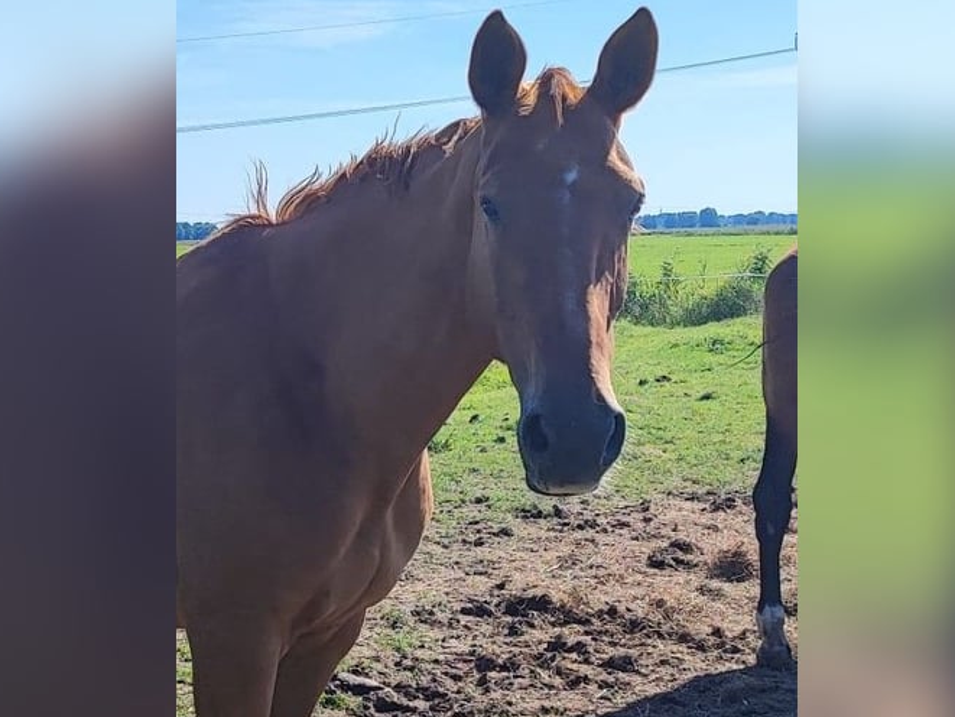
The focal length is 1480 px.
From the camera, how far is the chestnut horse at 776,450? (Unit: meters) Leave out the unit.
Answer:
4.96
